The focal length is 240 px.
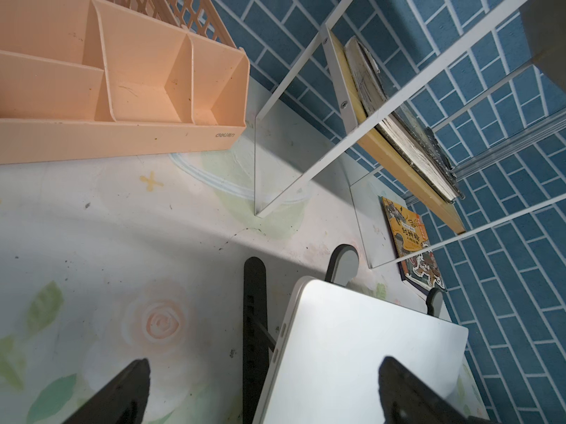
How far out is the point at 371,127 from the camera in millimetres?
225

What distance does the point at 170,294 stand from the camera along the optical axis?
0.21 m

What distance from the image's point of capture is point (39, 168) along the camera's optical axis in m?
0.18

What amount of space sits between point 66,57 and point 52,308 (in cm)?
17.9

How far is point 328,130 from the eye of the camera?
0.67 meters

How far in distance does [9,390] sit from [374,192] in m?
0.73

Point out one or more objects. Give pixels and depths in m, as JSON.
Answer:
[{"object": "floral mat", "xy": [40, 257], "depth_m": 0.156}, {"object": "black folding stand", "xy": [253, 312], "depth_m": 0.245}]

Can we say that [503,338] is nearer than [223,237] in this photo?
No

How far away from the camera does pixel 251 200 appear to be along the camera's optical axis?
1.092 feet

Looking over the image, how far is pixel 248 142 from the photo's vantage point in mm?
389

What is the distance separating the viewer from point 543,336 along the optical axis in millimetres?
608

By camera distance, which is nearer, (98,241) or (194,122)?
(98,241)

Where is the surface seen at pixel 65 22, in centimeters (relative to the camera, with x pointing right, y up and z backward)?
(-15.3, 12.4, -16.1)

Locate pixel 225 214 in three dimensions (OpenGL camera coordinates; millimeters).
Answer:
(-73, -4, -289)

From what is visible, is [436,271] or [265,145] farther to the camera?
[436,271]

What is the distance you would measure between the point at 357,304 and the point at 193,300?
0.482 feet

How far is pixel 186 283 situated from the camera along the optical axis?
220 mm

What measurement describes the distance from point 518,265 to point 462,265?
0.382 feet
